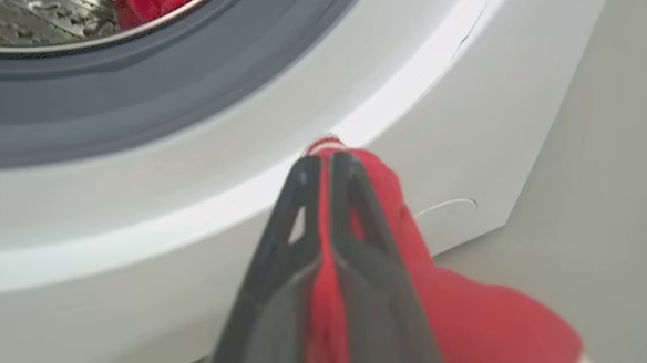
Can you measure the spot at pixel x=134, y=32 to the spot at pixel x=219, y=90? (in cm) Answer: 9.1cm.
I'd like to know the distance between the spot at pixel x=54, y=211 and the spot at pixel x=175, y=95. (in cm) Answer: 10.7cm.
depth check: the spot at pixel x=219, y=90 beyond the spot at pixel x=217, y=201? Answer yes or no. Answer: No.
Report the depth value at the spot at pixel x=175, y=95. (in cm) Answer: 29.8cm.
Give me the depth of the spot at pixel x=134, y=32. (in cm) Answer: 35.1cm.
